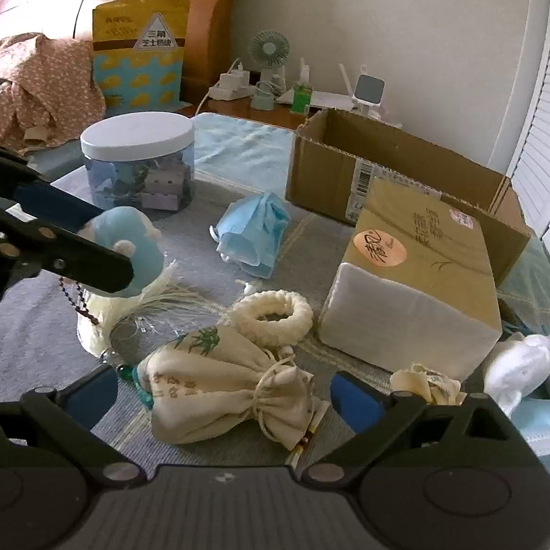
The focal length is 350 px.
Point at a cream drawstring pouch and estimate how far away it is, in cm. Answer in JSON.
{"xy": [209, 380], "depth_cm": 14.3}
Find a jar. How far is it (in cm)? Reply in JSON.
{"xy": [139, 157], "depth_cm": 24.0}
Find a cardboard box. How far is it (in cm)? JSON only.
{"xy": [413, 294], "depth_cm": 14.9}
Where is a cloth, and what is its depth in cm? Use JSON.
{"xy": [25, 94], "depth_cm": 60.0}
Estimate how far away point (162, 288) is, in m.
0.224
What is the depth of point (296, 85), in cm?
71.2
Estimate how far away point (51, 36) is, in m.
0.986
